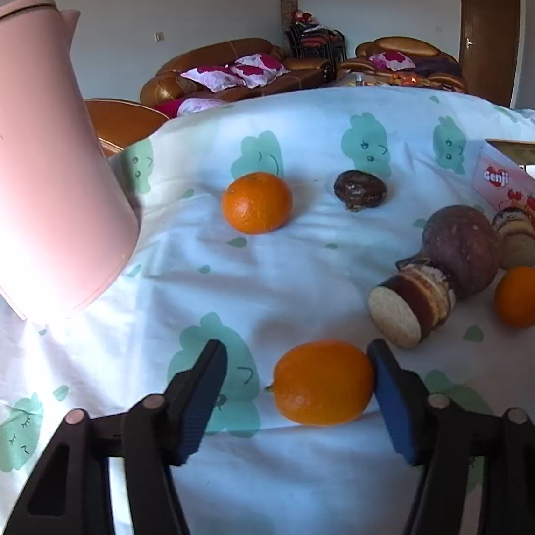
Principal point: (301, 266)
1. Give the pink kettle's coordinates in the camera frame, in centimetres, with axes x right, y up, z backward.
[-14.9, 1.5, -13.9]
